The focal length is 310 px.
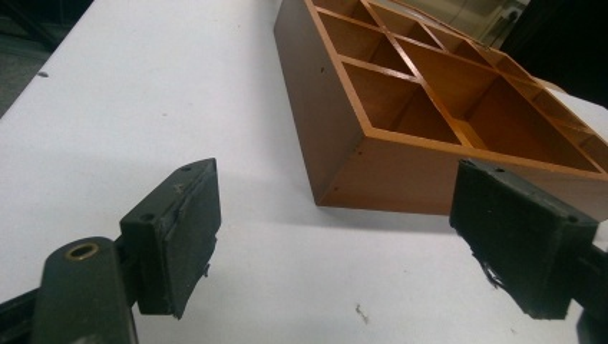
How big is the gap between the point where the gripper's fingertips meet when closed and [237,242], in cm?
4.7

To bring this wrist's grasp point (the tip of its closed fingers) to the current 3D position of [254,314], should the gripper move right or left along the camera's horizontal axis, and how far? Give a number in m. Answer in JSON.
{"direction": "left", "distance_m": 0.028}

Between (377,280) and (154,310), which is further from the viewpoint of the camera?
(377,280)

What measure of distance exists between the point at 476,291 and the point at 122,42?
25.2 centimetres

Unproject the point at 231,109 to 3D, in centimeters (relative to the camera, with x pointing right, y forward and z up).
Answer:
(-4.3, 18.8, 3.7)

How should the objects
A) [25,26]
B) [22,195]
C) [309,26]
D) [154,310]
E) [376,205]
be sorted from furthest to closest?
[25,26], [309,26], [376,205], [22,195], [154,310]

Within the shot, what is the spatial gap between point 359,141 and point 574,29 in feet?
5.468

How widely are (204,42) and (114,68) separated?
0.076m

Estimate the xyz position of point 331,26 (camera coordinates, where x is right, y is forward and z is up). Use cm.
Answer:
(2.0, 21.5, 10.1)

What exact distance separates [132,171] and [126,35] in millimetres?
119

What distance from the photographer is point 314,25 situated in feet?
0.618

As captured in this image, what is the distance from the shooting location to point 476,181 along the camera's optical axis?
88 millimetres

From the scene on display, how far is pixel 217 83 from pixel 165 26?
0.071m

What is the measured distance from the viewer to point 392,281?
14.5 centimetres

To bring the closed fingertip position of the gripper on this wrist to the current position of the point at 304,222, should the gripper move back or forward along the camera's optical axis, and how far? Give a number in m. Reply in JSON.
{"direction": "forward", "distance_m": 0.037}

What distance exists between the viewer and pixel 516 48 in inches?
55.65

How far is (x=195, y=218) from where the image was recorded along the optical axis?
7.2 cm

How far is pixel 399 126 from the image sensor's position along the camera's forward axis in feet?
0.657

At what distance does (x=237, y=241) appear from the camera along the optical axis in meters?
0.129

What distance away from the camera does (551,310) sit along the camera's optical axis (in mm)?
69

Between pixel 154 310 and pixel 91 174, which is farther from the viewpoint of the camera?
pixel 91 174

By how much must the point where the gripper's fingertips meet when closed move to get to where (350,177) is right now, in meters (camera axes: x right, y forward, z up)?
(0.012, 0.034, 0.004)

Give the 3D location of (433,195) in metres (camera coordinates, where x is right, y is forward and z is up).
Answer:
(0.074, 0.174, -0.014)

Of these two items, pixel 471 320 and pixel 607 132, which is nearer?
pixel 471 320

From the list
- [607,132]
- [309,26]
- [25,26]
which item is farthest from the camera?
[25,26]

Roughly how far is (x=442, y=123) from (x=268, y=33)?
0.190m

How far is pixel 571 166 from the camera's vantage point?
218 mm
